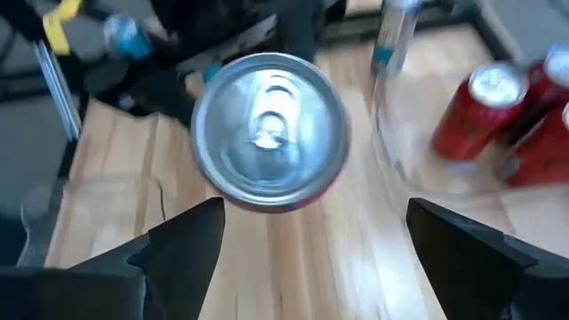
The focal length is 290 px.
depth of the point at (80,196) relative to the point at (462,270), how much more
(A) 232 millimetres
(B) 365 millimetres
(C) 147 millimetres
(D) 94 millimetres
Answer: B
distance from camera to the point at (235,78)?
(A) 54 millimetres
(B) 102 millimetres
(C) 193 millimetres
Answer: B
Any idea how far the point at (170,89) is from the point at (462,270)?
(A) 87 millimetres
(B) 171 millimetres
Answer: B
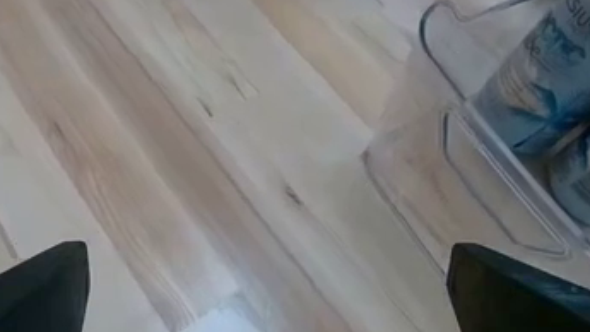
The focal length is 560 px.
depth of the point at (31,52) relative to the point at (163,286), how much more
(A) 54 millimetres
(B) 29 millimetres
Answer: A
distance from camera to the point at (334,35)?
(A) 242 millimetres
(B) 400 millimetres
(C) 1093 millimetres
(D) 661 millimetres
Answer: B
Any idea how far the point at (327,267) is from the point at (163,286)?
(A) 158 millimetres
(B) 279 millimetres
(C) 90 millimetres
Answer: C
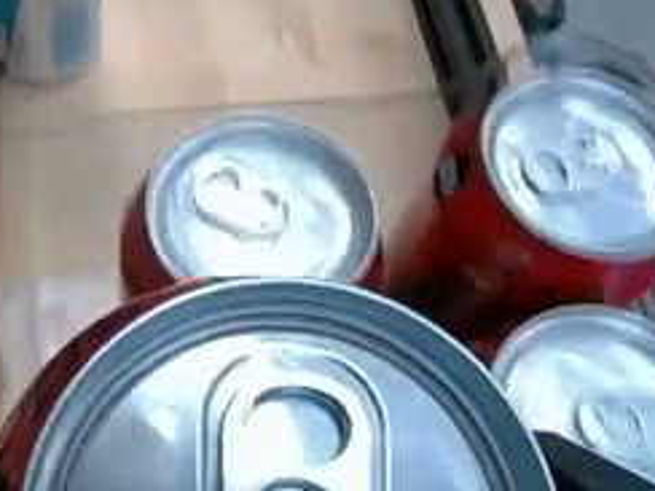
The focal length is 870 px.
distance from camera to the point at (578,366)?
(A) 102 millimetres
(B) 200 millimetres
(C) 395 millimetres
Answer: B
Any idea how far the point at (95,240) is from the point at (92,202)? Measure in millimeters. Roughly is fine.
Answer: 18 millimetres
